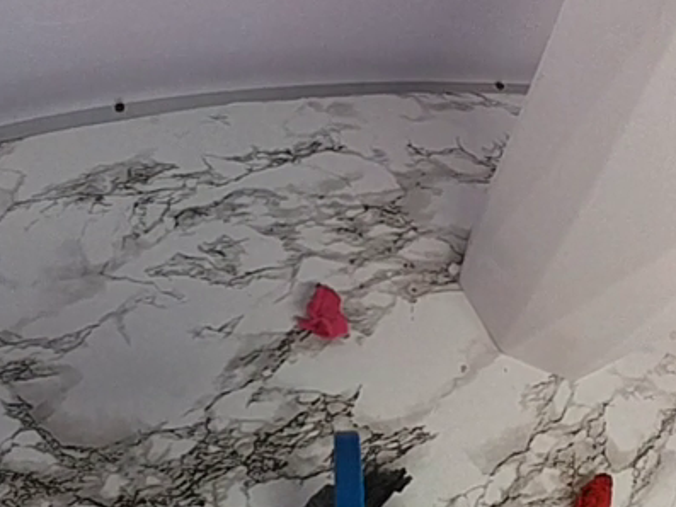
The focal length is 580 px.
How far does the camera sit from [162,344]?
13.85 inches

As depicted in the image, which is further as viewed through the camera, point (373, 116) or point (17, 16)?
point (373, 116)

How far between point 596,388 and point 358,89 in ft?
1.136

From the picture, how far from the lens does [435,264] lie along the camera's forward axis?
17.17 inches

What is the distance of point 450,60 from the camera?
22.91 inches

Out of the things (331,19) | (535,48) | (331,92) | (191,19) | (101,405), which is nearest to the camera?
(101,405)

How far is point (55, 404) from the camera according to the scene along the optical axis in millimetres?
313

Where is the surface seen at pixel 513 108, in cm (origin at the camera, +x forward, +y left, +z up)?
(58.6, -18.6, 15.9)

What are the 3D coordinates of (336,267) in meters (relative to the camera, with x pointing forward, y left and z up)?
(0.415, 0.001, -0.010)

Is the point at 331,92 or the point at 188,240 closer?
the point at 188,240

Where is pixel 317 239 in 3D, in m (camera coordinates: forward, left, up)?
(0.426, 0.015, 0.011)

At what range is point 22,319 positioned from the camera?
1.113 feet

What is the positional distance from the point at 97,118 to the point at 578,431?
1.529ft

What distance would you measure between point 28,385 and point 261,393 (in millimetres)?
149

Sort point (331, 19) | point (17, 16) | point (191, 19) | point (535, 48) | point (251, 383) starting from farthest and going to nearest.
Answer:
point (535, 48) > point (331, 19) > point (191, 19) > point (17, 16) > point (251, 383)

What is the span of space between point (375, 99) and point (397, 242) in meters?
0.170

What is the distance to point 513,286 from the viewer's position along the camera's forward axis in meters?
0.362

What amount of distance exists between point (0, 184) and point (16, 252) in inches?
2.77

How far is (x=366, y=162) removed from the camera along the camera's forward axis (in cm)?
48.4

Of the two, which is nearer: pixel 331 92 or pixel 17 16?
pixel 17 16

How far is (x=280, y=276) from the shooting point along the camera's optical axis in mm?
400

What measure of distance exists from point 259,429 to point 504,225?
0.200 m

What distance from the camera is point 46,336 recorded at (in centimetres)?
33.6
